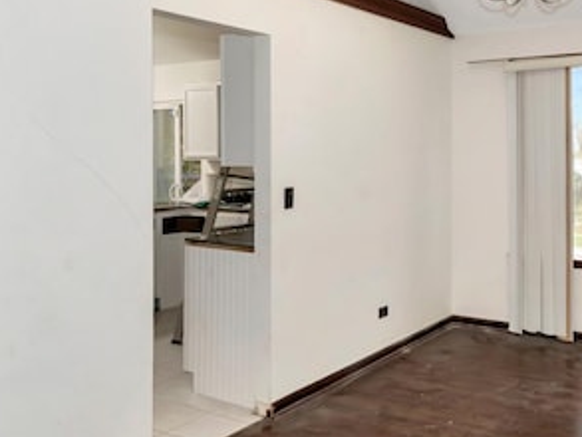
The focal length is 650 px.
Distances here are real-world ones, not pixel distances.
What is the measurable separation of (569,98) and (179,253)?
3.67m

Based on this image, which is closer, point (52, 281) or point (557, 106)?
point (52, 281)

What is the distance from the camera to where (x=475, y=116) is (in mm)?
5079

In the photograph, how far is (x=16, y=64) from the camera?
254 centimetres

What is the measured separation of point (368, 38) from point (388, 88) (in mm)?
397

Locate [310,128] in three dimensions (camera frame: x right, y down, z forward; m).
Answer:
(0.13, -0.54, 3.84)

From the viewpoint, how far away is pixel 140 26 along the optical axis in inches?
115

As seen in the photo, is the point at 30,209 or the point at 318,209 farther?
the point at 318,209

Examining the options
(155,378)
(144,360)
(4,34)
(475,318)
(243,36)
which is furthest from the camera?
(475,318)

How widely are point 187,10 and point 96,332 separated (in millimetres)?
1493

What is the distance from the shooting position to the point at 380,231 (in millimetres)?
4476

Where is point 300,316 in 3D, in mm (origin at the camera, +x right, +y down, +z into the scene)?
(75, 556, 3877)

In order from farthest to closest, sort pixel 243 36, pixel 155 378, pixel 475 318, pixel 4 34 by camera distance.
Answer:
pixel 475 318 > pixel 155 378 > pixel 243 36 > pixel 4 34

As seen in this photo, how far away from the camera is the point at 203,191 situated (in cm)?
677

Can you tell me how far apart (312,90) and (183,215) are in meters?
2.66

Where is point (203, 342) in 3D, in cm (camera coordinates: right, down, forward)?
(-49, 72, 407)

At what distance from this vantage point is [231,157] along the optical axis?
3873 millimetres

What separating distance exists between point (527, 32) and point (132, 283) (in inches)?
135

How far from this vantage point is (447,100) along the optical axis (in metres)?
5.15

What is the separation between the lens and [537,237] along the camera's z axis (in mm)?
4730

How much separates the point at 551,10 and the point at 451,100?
1106 mm

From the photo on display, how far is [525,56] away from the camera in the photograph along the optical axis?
4.70 meters

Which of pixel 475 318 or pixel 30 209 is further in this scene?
pixel 475 318
